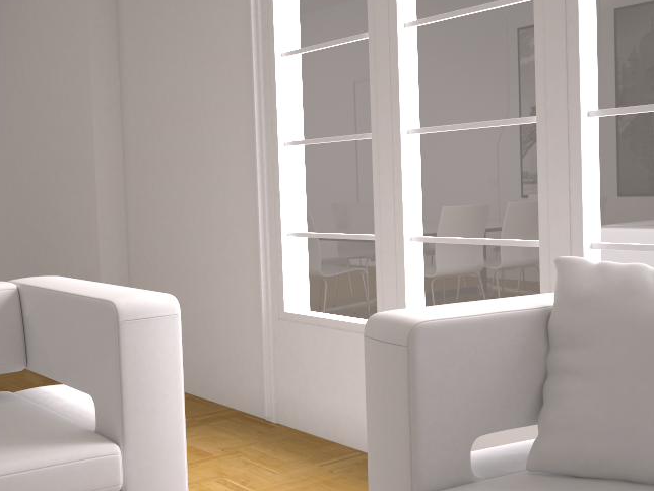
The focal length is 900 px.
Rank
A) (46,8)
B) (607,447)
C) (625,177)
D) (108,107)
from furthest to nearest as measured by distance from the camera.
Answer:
1. (46,8)
2. (108,107)
3. (625,177)
4. (607,447)

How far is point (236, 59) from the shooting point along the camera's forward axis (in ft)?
14.1

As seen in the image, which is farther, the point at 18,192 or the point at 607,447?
the point at 18,192

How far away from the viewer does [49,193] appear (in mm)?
5782

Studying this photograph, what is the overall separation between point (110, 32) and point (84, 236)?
4.03ft

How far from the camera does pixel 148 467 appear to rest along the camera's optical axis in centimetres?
219

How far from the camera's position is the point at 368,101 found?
366 cm

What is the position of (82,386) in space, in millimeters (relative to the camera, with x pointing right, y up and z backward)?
(-634, -367, -2308)

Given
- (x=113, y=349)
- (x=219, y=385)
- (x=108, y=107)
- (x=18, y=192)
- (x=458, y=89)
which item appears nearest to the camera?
(x=113, y=349)

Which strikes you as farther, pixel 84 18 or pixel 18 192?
pixel 18 192

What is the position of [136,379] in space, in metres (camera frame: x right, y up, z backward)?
(-0.46, -0.33, -2.17)

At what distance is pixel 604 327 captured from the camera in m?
1.87

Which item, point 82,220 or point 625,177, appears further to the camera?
point 82,220

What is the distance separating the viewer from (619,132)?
9.15 feet

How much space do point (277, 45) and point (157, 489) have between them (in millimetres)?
2396

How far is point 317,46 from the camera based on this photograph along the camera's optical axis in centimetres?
387

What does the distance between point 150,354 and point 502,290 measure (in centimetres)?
145

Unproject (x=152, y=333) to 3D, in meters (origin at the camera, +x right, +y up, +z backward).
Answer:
(-0.43, -0.22, -2.19)

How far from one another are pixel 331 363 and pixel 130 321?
1.83 metres

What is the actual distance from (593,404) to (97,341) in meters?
1.16

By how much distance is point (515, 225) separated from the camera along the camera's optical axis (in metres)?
3.12

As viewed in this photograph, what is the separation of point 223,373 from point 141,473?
2.39 meters

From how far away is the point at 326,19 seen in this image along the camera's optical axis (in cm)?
382
